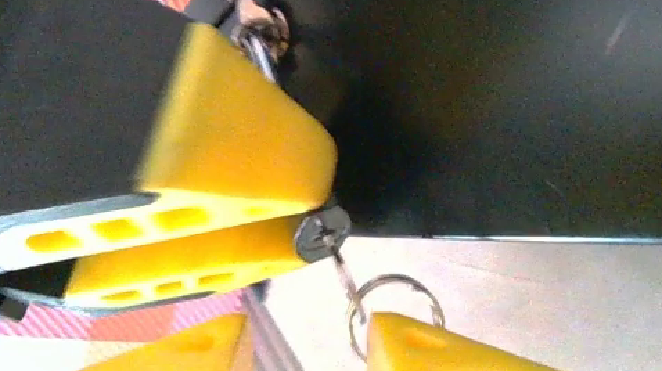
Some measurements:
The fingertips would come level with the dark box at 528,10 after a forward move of 1.3cm.
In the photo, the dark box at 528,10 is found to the right of the gripper.
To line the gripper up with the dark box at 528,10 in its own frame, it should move 3.2cm to the right and 5.4cm up.
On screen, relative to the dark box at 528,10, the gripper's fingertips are lower.
